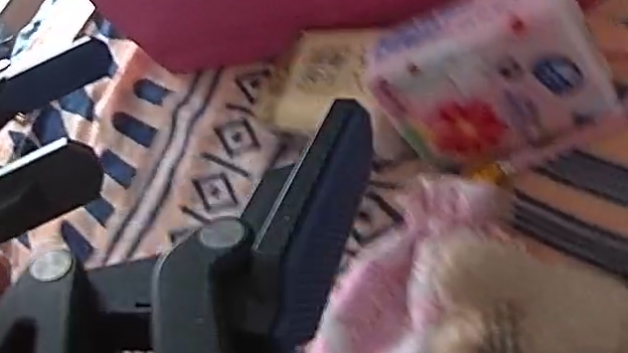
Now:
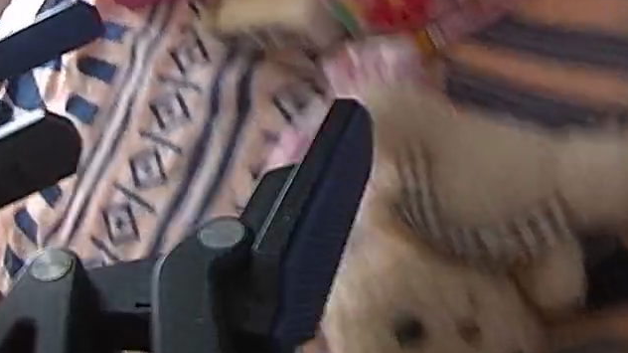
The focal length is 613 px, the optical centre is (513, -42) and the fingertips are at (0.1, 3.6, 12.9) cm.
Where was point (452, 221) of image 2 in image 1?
out of view
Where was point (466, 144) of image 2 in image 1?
[550, 301]
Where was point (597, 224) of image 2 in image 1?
out of view
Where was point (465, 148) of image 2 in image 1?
[549, 305]
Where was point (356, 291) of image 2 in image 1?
out of view
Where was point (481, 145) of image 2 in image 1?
[564, 303]
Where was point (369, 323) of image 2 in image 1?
out of view
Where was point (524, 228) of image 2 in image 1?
out of view
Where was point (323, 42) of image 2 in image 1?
[387, 155]
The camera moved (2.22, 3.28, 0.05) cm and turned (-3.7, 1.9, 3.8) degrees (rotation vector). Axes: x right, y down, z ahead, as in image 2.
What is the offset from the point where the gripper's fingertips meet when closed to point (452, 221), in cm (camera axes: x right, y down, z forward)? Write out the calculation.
Match in image 1: out of view, so can't triangulate
Depth by eye ≈ 13.2 cm
Right of the camera ≈ -1.4 cm
Down from the camera ≈ 6.1 cm
Offset = (right, down, depth) - fingertips = (-1.4, 6.1, 13.2) - (0.1, 3.6, 12.9) = (-1.5, 2.5, 0.3) cm
Is that point where the fingertips would close? no
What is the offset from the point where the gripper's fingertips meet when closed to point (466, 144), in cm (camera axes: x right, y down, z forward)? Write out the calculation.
Match in image 1: (550, 301)
Lens distortion: too large to triangulate
Depth by eye ≈ 14.4 cm
Right of the camera = (x - centre x) × depth / focal length = (466 - 513) × 14.4 / 613 = -1.1 cm
Down from the camera = (y - centre y) × depth / focal length = (144 - (-42)) × 14.4 / 613 = 4.4 cm
Offset = (right, down, depth) - fingertips = (-1.1, 4.4, 14.4) - (0.1, 3.6, 12.9) = (-1.2, 0.8, 1.5) cm
Is that point where the fingertips would close? maybe
